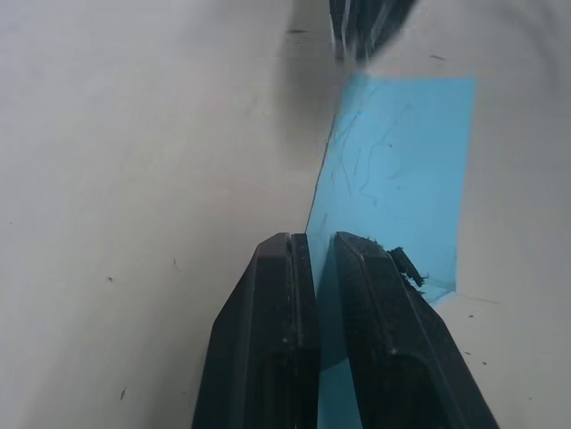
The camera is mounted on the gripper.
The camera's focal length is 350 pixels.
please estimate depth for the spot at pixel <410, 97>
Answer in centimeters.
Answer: 12.9
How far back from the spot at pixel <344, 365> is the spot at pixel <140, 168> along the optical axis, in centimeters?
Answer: 4.6
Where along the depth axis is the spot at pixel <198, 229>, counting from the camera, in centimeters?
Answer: 11.4
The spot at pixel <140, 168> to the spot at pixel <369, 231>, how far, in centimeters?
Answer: 8.3
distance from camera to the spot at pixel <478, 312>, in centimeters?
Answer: 9.9
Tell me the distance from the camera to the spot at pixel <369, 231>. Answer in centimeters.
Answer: 10.2
